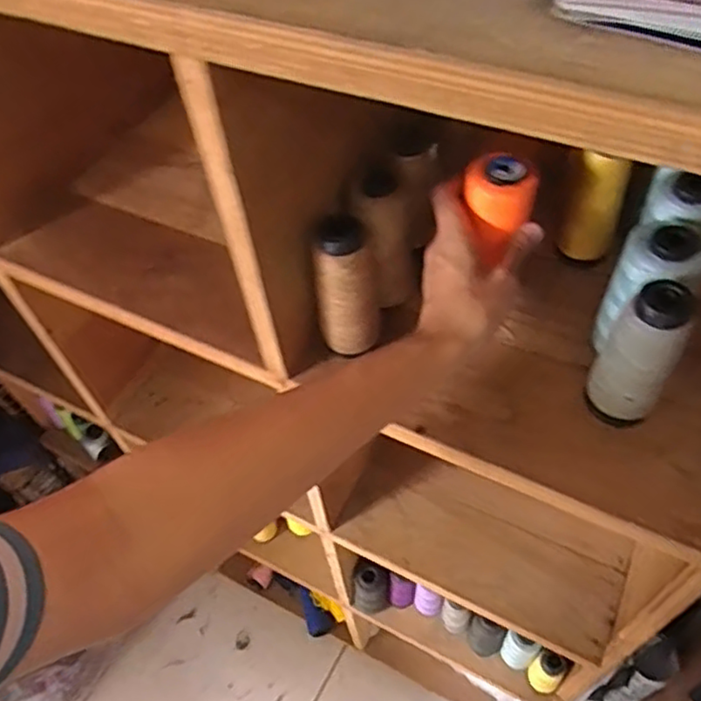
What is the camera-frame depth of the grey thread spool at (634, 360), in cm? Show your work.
Opposite edges: (678, 282), (604, 419)
Actual size across the view ~ 10.3 cm
Size in the image = sqrt((678 - 604)**2 + (419 - 282)**2) = 156 px
Focal length ~ 640 px
Distance = focal length * actual size / size in the image = 640 * 10.3 / 156 = 42.3 cm
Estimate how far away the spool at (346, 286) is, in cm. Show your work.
Opposite edges: (337, 215), (354, 357)
Actual size across the view ~ 10.7 cm
Size in the image = sqrt((354 - 337)**2 + (357 - 215)**2) = 143 px
Distance = focal length * actual size / size in the image = 640 * 10.7 / 143 = 47.9 cm
